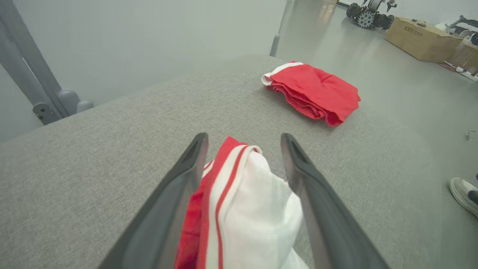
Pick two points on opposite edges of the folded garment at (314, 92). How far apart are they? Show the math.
Actual size ≈ 14.9 cm
Opposite edges: (273, 70), (352, 113)
Size in the image = √((352 − 273)² + (113 − 70)²) = 90 px
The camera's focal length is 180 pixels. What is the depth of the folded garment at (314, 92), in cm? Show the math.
Depth = focal length × actual size ÷ size in the image = 180 × 14.9 ÷ 90 = 29.8 cm
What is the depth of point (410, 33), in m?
2.034
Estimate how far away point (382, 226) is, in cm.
20.3
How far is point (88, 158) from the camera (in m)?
0.175
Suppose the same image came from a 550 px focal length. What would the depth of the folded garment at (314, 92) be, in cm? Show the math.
Depth = focal length × actual size ÷ size in the image = 550 × 14.9 ÷ 90 = 91.1 cm
